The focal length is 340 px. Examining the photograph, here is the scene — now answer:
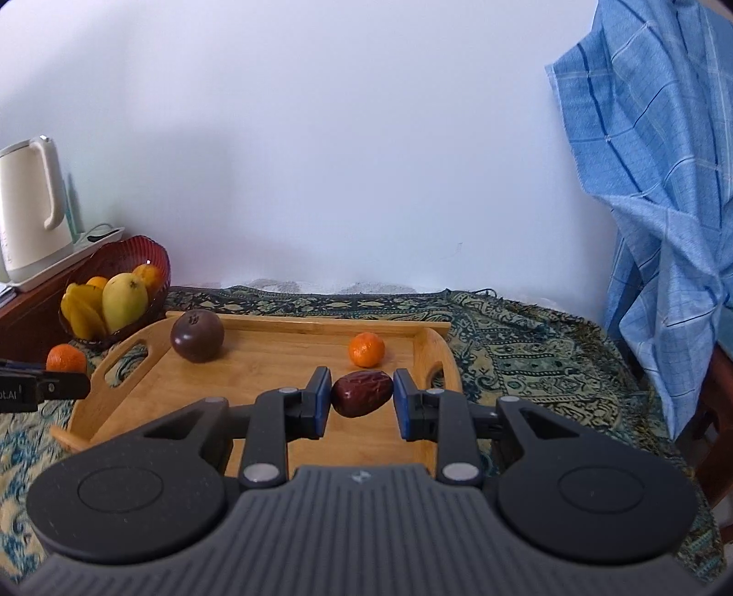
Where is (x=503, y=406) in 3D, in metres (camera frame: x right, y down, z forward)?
(0.039, 0.031, 0.085)

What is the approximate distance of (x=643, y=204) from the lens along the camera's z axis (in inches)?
12.15

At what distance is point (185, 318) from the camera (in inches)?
13.96

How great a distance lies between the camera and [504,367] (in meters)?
0.347

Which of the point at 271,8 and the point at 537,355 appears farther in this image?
the point at 271,8

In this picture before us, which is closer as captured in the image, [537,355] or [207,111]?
[537,355]

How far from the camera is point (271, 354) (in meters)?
0.368

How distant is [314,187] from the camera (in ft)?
1.811

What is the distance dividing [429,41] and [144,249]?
57.9 cm

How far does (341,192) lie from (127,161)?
0.483 meters

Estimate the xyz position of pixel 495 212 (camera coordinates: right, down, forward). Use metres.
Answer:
(0.220, -0.134, 0.529)

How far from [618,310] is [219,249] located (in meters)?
0.745

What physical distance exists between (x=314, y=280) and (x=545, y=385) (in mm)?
436

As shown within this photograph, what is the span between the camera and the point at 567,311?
579mm

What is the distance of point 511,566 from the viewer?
3.3 centimetres

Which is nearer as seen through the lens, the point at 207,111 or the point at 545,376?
the point at 545,376

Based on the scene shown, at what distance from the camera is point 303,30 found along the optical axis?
0.432 m

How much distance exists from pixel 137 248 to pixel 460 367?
543mm

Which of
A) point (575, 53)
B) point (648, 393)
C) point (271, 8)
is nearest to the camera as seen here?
point (648, 393)

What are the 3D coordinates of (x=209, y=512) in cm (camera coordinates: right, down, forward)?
(-2.5, 3.6, 4.3)

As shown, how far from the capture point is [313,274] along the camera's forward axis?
618 mm

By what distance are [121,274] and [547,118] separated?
69.2cm

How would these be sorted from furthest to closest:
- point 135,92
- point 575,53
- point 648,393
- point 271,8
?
point 135,92 → point 271,8 → point 575,53 → point 648,393
